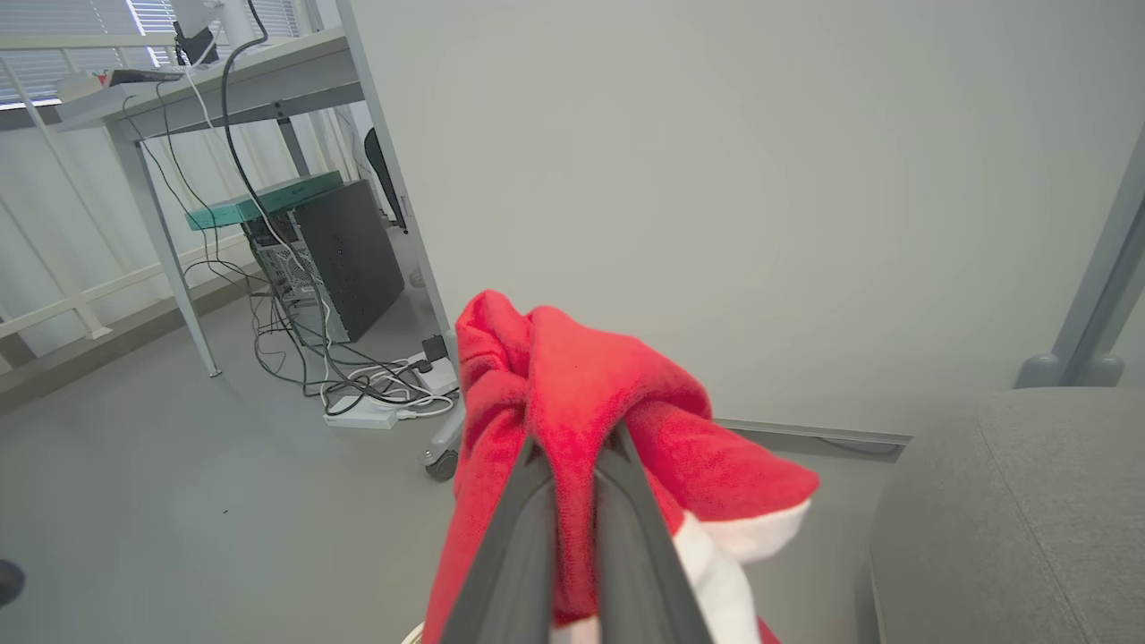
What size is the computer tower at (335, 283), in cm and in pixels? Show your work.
Real size ~ 47.1 cm
Endpoints: (304, 201), (357, 339)
Size in pixels = sqrt((357 - 304)**2 + (339 - 201)**2) = 148 px
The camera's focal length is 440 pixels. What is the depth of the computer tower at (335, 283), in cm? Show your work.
Depth = focal length * real size / size in pixels = 440 * 47.1 / 148 = 140.0 cm
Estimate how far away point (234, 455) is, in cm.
104.5
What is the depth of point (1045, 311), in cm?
55.0
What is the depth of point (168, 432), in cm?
117.7
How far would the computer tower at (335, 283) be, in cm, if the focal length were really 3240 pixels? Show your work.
Depth = focal length * real size / size in pixels = 3240 * 47.1 / 148 = 1031.1 cm
